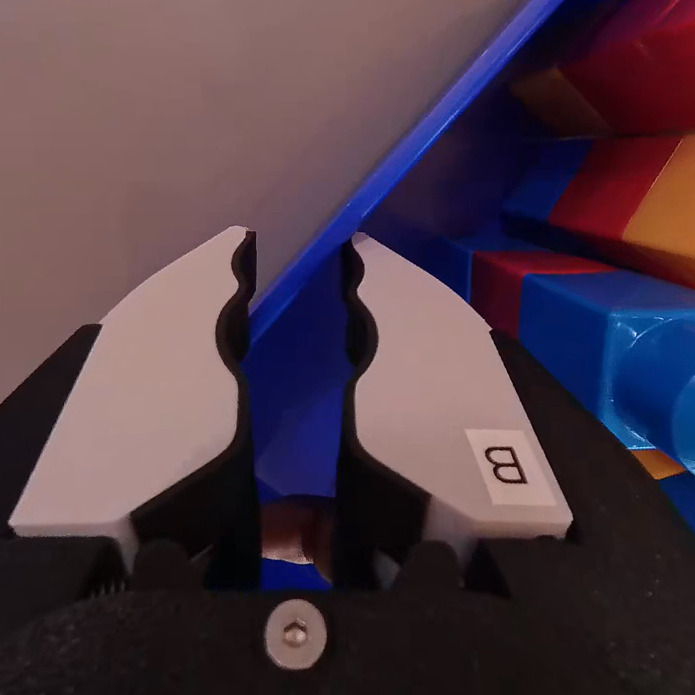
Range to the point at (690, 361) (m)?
Depth: 0.105 metres.
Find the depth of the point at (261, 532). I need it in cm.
Roughly 18.9 centimetres.
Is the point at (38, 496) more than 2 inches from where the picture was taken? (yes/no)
yes
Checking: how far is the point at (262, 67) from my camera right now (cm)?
It's about 18.4 centimetres away.
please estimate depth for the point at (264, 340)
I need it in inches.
8.8 inches.
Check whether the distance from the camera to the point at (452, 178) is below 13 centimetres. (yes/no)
no
